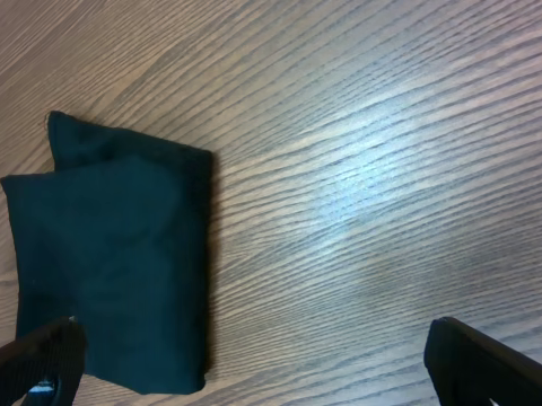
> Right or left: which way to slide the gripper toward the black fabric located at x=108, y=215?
left
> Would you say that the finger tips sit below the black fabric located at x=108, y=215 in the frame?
yes
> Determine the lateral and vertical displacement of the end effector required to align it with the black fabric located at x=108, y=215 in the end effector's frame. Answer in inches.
left: 4.7 inches; down: 2.4 inches
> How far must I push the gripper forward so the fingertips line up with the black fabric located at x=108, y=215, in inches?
7.5 inches
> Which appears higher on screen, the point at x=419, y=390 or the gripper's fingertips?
the gripper's fingertips
